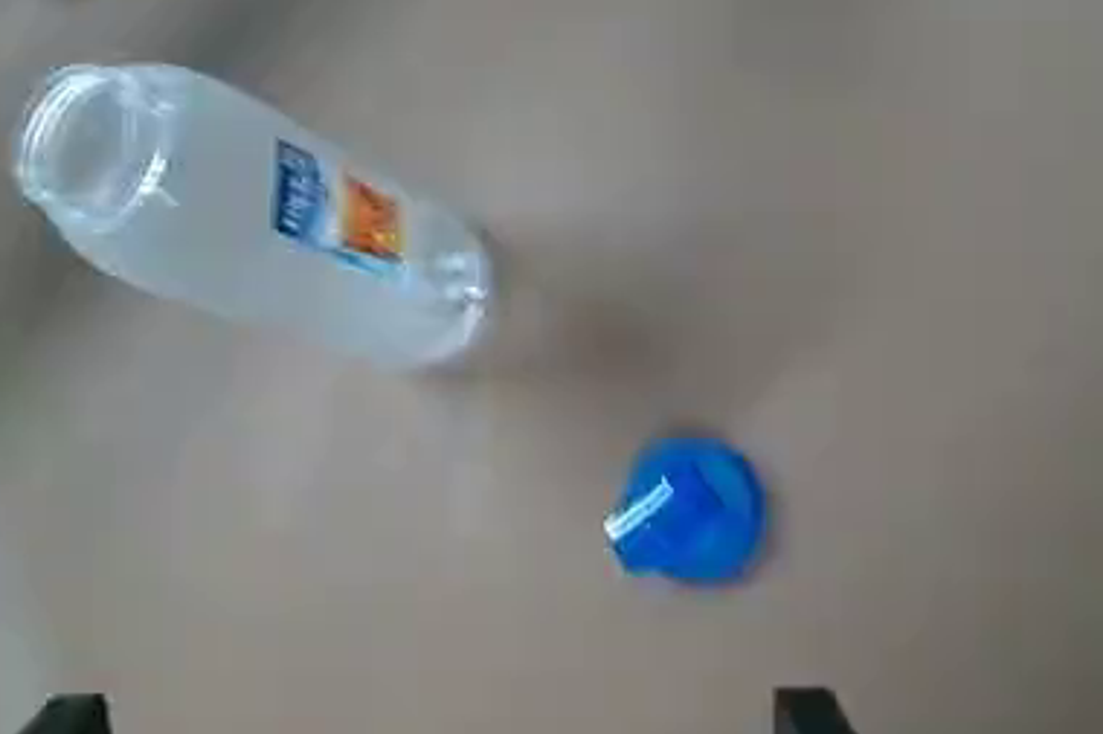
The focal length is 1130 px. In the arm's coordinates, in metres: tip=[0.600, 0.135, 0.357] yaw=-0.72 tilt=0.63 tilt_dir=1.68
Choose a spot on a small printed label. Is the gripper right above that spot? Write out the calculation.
Small printed label: pixel (326, 210)
Going straight down, the gripper lands at: (916, 661)
Error right in the image ≈ -0.194 m
Error up in the image ≈ 0.183 m
Image right, in the arm's axes = (cos(yaw), sin(yaw)) = (cos(-0.72), sin(-0.72)) = (0.752, -0.659)
Image up, in the arm's axes = (-sin(yaw), cos(yaw)) = (0.659, 0.752)
Move = error right × image right + error up × image up = -0.194 × (0.752, -0.659) + 0.183 × (0.659, 0.752) = (-0.025, 0.265) m
Target = tip + move = (0.600, 0.135) + (-0.025, 0.265) = (0.575, 0.400) m
Distance to move = √((-0.025)² + 0.265²) = 0.266 m
Lined up (within 0.02 m)? 0.266 ≥ 0.02, so no
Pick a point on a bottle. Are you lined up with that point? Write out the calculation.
Bottle: pixel (204, 198)
Going straight down, the gripper lands at: (916, 661)
Error right in the image ≈ -0.204 m
Error up in the image ≈ 0.169 m
Image right, in the arm's axes = (cos(yaw), sin(yaw)) = (cos(-0.72), sin(-0.72)) = (0.752, -0.659)
Image up, in the arm's axes = (-sin(yaw), cos(yaw)) = (0.659, 0.752)
Move = error right × image right + error up × image up = -0.204 × (0.752, -0.659) + 0.169 × (0.659, 0.752) = (-0.042, 0.262) m
Target = tip + move = (0.600, 0.135) + (-0.042, 0.262) = (0.558, 0.397) m
Distance to move = √((-0.042)² + 0.262²) = 0.265 m
Lined up (within 0.02 m)? 0.265 ≥ 0.02, so no
